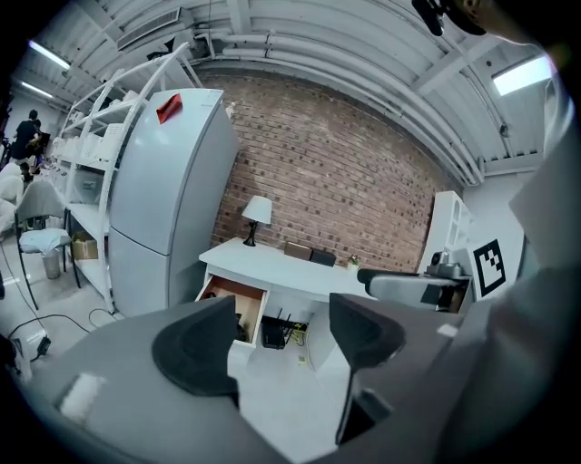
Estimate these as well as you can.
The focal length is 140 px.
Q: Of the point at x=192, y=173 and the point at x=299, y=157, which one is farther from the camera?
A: point at x=299, y=157
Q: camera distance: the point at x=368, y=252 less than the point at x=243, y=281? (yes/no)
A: No.
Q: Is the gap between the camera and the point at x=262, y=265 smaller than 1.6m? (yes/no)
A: Yes.
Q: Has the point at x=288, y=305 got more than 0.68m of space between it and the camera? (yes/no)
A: Yes.
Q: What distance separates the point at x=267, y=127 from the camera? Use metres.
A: 1.069
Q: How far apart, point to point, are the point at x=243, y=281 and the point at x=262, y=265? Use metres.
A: 0.145
